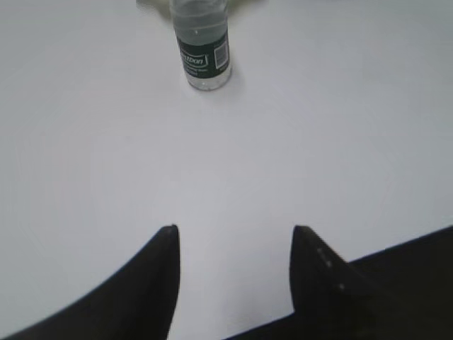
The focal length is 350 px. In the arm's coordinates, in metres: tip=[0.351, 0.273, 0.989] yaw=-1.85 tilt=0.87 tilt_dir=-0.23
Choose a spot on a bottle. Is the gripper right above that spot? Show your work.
Bottle: pixel (200, 25)
Going straight down, the gripper lands at: (242, 312)
Gap right in the picture ≈ -0.037 m
Gap up in the picture ≈ 0.256 m
Picture right, in the arm's axes = (cos(yaw), sin(yaw)) = (cos(-1.85), sin(-1.85)) = (-0.276, -0.961)
Picture up, in the arm's axes = (-sin(yaw), cos(yaw)) = (0.961, -0.276)
Move = gap right × picture right + gap up × picture up = -0.037 × (-0.276, -0.961) + 0.256 × (0.961, -0.276) = (0.256, -0.035) m
Target = tip + move = (0.351, 0.273) + (0.256, -0.035) = (0.607, 0.238) m
Distance to move = √(0.256² + (-0.035)²) = 0.258 m
Lined up (within 0.02 m)? 0.258 ≥ 0.02, so no
